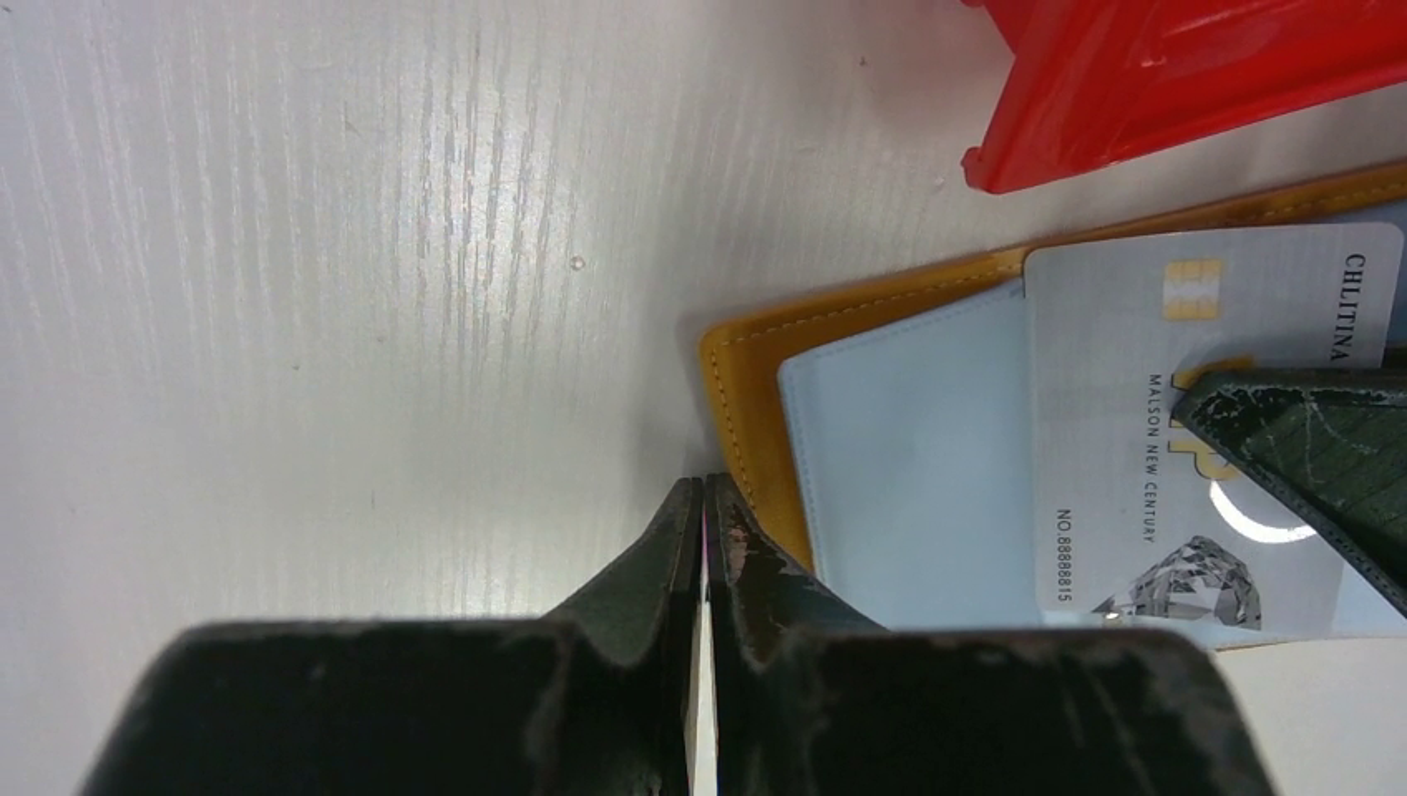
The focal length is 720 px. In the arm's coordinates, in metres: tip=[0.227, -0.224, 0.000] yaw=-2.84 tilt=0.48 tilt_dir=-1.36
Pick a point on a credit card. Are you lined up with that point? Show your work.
Credit card: pixel (1170, 543)
Spot straight below the gripper: (705, 489)
Gap right in the picture ≈ 0.091 m
Gap up in the picture ≈ -0.006 m
Picture right, in the arm's axes = (cos(yaw), sin(yaw)) = (cos(-2.84), sin(-2.84)) = (-0.955, -0.297)
Picture up, in the arm's axes = (-sin(yaw), cos(yaw)) = (0.297, -0.955)
Move = gap right · picture right + gap up · picture up = 0.091 · (-0.955, -0.297) + (-0.006) · (0.297, -0.955) = (-0.089, -0.021) m
Goal = tip + move = (0.227, -0.224) + (-0.089, -0.021) = (0.138, -0.245) m
Length of the move = √((-0.089)² + (-0.021)²) = 0.091 m
Lined up (within 0.02 m)? 0.091 ≥ 0.02, so no
